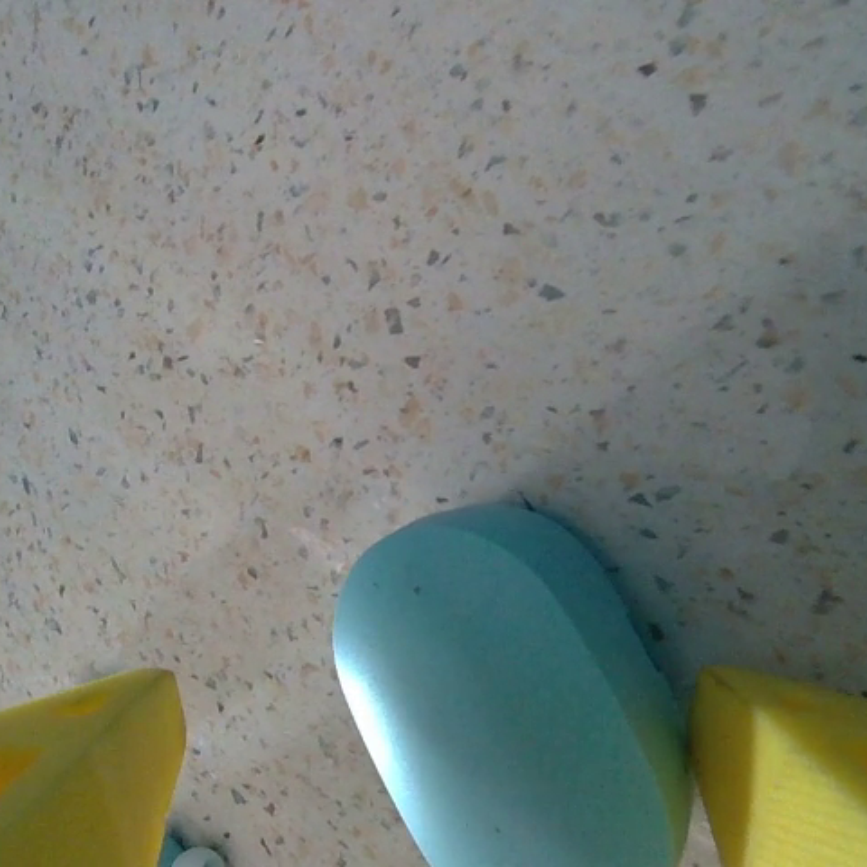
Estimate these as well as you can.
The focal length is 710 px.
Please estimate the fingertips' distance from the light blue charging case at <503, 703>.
~11 mm

